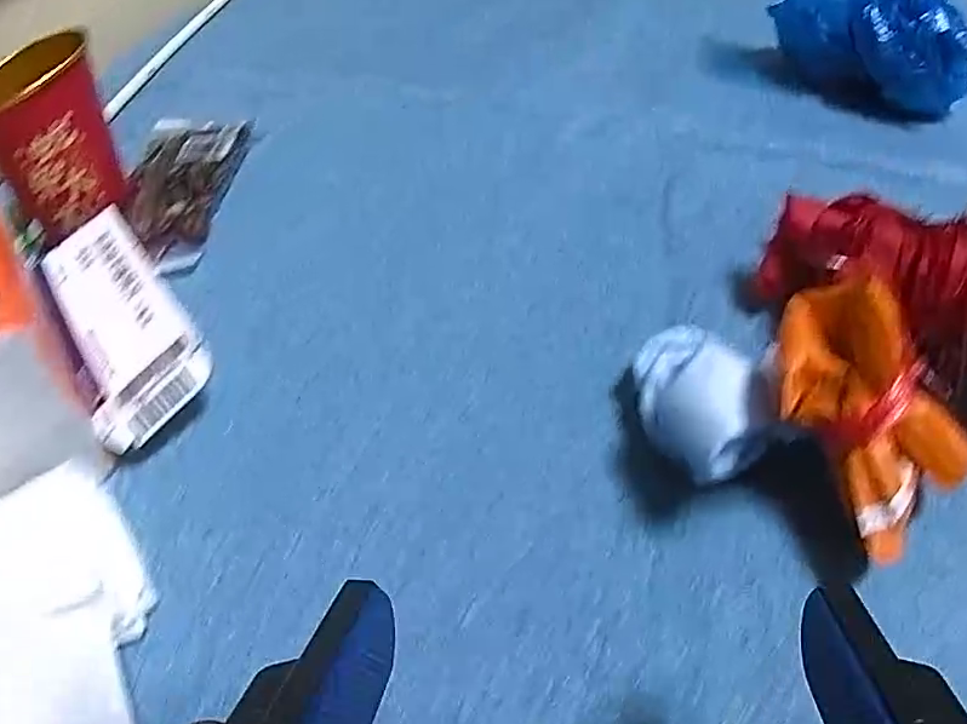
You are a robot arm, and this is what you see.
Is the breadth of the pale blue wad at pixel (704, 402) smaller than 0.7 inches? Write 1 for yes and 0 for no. 0
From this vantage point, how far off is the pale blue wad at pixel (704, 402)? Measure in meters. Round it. 0.18 meters
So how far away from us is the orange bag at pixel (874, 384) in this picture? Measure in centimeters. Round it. 17 centimeters
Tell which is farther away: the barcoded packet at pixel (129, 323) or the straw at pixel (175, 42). the straw
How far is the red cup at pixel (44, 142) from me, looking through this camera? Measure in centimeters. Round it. 23 centimeters
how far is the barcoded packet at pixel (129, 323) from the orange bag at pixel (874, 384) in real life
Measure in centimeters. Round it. 23 centimeters
